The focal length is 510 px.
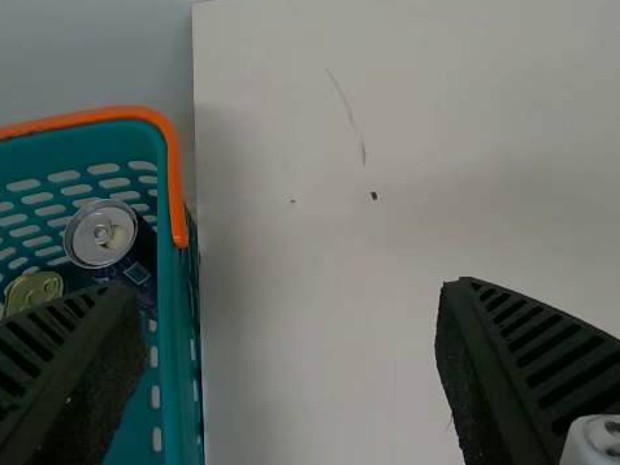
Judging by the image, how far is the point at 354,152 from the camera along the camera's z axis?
37.4 centimetres

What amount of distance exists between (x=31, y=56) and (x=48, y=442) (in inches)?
20.03

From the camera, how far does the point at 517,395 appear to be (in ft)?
0.264

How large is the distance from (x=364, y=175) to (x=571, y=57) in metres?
0.188

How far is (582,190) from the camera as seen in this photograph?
33.9 cm

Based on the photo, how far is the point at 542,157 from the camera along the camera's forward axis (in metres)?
0.354

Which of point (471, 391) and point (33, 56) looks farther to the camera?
point (33, 56)

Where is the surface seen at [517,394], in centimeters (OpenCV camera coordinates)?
(3.4, 2.6, 8.1)

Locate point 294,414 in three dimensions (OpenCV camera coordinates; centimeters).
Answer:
(-0.9, 11.0, 30.3)

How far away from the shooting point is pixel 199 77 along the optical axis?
424 millimetres

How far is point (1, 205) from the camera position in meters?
0.422

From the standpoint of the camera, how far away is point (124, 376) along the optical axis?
0.356 feet

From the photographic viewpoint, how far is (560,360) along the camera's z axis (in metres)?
0.086

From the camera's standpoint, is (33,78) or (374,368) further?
(33,78)

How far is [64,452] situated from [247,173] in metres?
0.308

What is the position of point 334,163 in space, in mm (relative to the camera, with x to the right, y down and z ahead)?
(18, -51, 373)

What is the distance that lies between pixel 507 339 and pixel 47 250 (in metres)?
0.479

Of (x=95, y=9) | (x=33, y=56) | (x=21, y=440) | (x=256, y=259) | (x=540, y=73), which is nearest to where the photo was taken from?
(x=21, y=440)

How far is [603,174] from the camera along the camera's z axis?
1.124ft

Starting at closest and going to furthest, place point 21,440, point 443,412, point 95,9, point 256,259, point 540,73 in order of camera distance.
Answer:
point 21,440 < point 443,412 < point 256,259 < point 540,73 < point 95,9

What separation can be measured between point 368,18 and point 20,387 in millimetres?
411

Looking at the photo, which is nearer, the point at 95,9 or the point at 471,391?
the point at 471,391

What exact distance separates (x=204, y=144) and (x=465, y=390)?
1.097 feet
